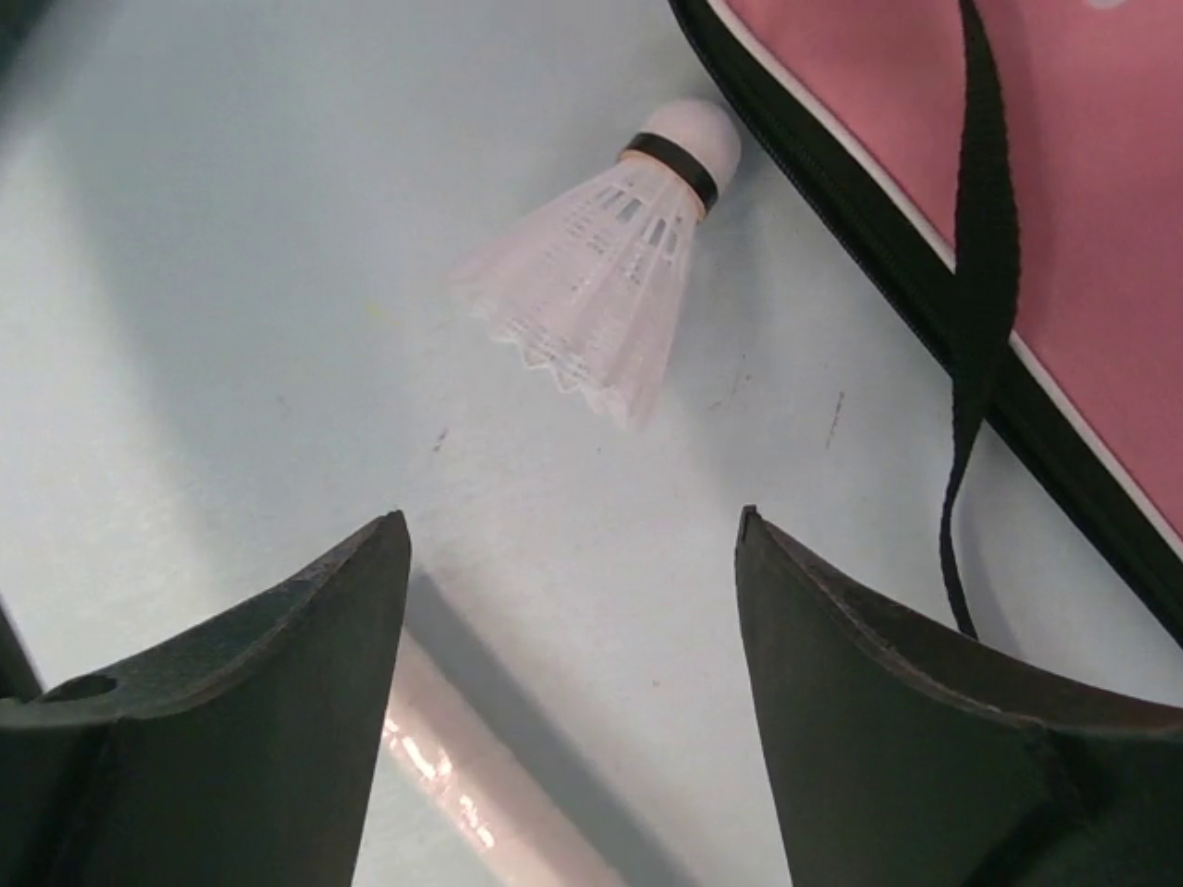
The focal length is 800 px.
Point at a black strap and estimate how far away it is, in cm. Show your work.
Pixel: (982, 309)
Edge pixels: (946, 317), (1013, 320)
Span in pixels = sqrt((1013 - 946)**2 + (320 - 317)**2) = 67 px
Real span ~ 1.5 cm
Depth = focal length * real span / span in pixels = 800 * 1.5 / 67 = 17.9 cm
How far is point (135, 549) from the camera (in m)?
0.259
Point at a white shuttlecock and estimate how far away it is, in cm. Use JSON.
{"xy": [573, 285], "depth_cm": 18.4}
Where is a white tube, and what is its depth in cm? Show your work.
Pixel: (448, 753)
Edge pixels: (446, 815), (513, 757)
Span in pixels = sqrt((513 - 446)**2 + (815 - 757)**2) = 89 px
Real span ~ 2.5 cm
Depth = focal length * real span / span in pixels = 800 * 2.5 / 89 = 22.5 cm
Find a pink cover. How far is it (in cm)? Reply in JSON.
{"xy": [1178, 100], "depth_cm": 16.6}
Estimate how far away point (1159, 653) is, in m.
0.214
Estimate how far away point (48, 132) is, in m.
0.239
